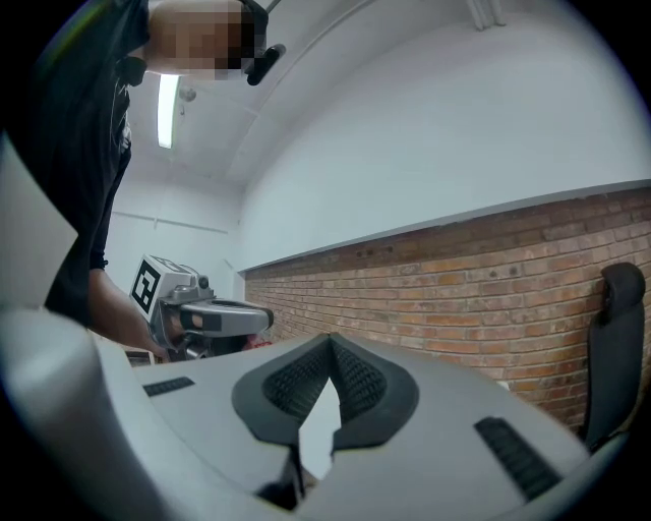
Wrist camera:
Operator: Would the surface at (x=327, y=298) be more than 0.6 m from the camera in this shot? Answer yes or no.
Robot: Yes.
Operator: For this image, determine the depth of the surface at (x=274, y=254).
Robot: Approximately 1.38 m.
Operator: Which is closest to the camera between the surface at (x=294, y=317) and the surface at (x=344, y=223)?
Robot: The surface at (x=344, y=223).
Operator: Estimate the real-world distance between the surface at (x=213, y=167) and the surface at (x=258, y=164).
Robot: Approximately 0.85 m.
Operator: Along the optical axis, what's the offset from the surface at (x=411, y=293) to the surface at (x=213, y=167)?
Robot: Approximately 1.41 m.
